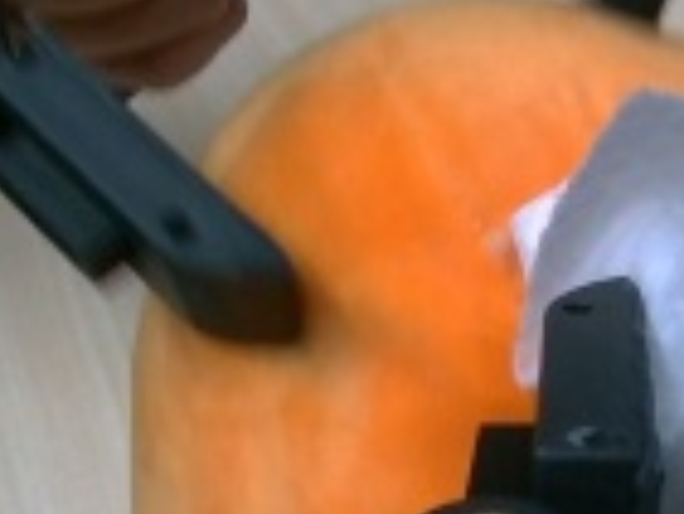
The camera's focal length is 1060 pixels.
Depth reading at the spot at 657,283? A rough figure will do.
The distance from the camera to the spot at 657,283 is 10 cm.
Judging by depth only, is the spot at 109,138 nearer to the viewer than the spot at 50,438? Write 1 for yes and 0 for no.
1
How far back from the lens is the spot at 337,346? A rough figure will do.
The spot at 337,346 appears at a camera distance of 11 cm.
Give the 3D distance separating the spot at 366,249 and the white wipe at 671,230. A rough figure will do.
The distance from the spot at 366,249 to the white wipe at 671,230 is 3 cm.
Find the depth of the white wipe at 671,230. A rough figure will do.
From the lens, the white wipe at 671,230 is about 10 cm away.
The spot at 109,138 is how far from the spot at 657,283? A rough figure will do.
The distance of the spot at 657,283 from the spot at 109,138 is about 6 cm.
